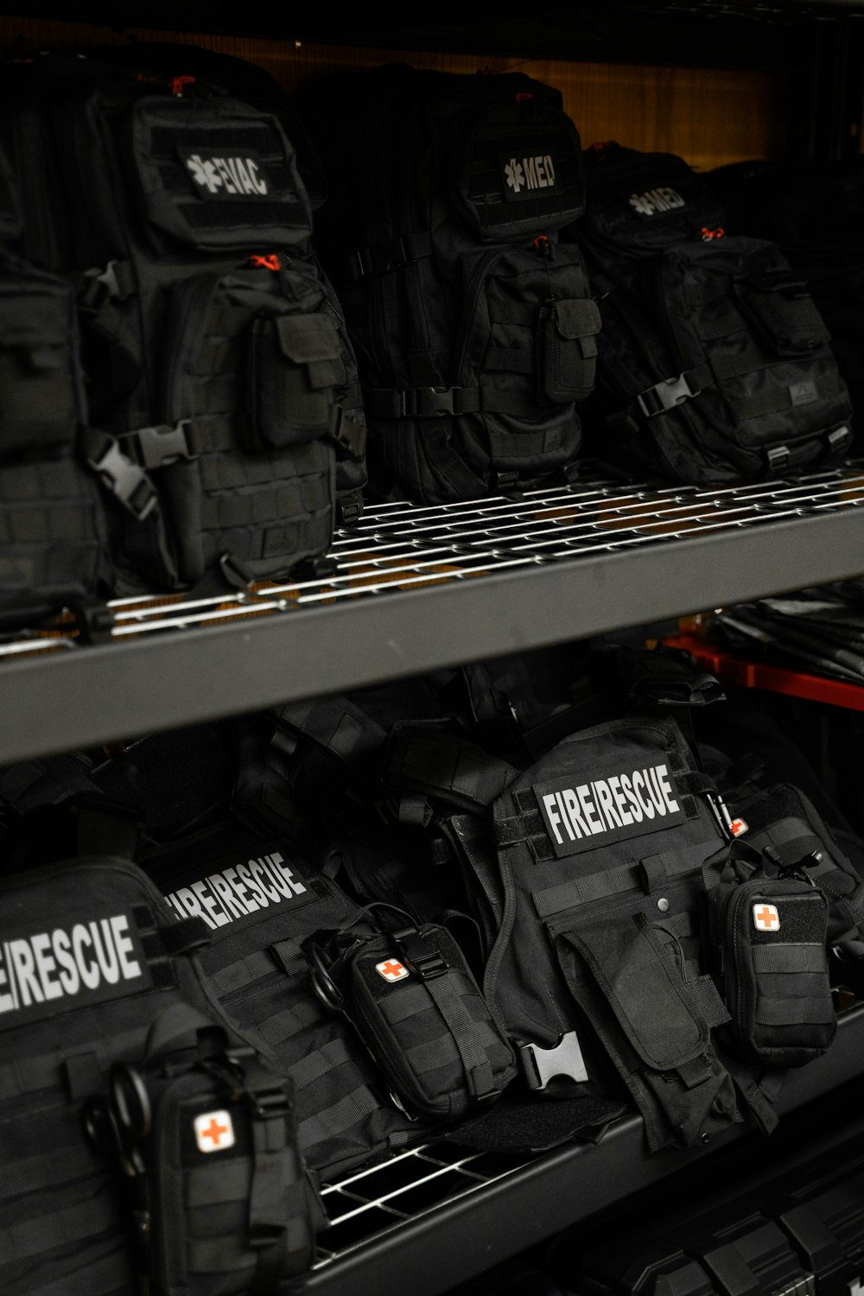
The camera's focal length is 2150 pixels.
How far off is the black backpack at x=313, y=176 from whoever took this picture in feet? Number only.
6.9
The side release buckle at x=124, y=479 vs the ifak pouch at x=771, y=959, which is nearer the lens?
side release buckle
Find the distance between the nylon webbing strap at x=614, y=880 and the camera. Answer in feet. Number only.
7.0
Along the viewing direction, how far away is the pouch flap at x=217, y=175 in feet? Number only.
6.0
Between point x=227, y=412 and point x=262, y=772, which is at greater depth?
point x=262, y=772
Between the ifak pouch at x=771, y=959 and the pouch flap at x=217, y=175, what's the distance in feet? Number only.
3.0
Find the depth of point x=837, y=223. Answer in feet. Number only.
8.2
